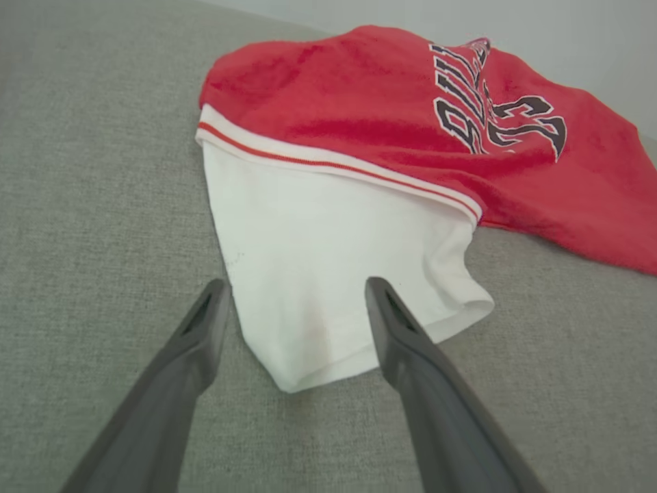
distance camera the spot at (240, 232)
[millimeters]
146 millimeters

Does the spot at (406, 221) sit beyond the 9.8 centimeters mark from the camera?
yep

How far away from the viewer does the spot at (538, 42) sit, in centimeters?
58.8 centimeters

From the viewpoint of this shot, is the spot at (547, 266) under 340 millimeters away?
yep

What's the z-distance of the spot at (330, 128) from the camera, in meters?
0.182 meters

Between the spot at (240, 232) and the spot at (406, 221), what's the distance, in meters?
0.083 meters

